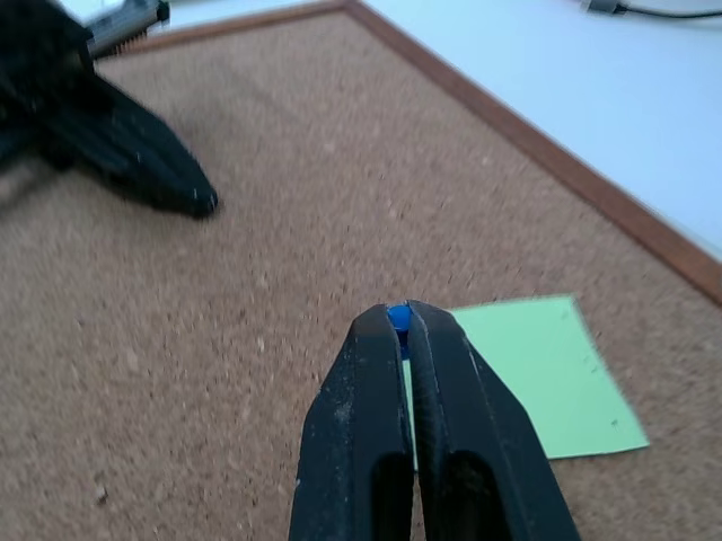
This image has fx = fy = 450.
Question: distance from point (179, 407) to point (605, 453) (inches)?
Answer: 4.9

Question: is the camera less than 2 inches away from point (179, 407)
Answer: No.

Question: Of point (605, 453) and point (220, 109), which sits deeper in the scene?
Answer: point (220, 109)

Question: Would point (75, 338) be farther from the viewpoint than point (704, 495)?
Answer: Yes.

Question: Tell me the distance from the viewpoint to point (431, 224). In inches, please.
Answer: 7.1

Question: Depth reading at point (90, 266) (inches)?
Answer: 6.5

